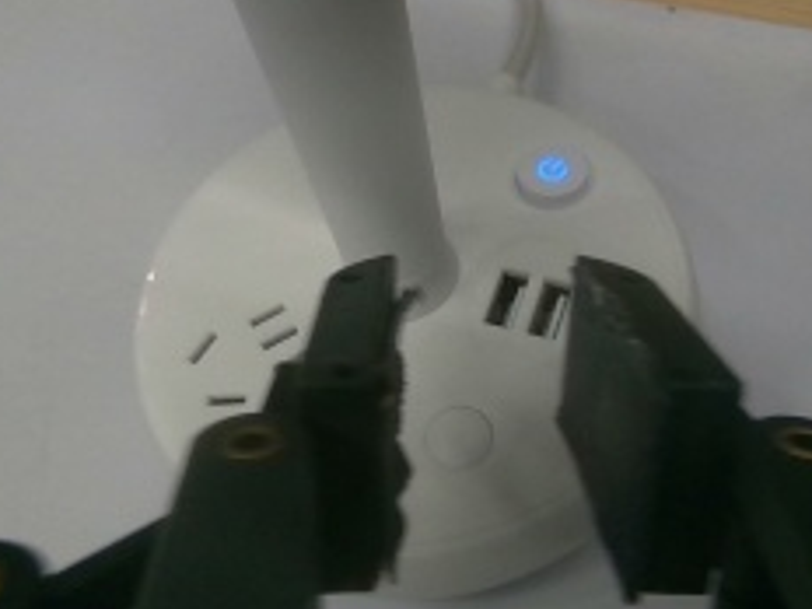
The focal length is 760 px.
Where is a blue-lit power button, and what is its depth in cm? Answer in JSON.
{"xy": [554, 169], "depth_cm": 16.3}
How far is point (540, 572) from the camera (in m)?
0.148
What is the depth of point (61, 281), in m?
0.208
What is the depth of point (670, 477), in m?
0.075
